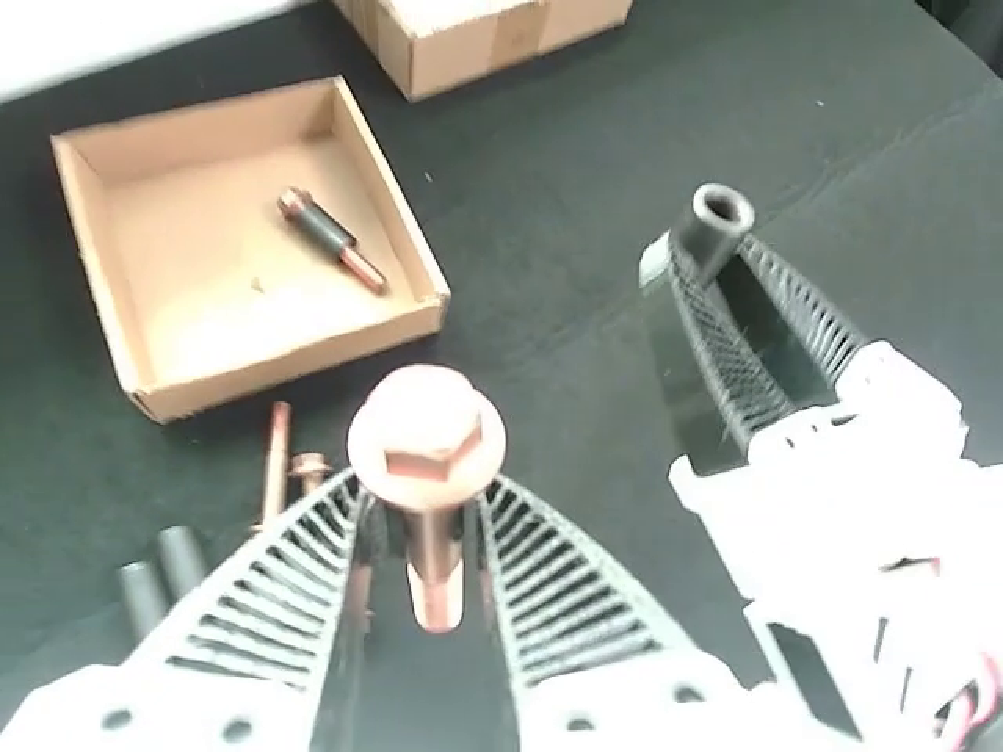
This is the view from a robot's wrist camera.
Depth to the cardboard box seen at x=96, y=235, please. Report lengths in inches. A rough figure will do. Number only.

15

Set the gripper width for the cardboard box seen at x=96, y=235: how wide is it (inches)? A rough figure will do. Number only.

7

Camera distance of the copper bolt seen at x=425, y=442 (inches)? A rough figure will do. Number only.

4

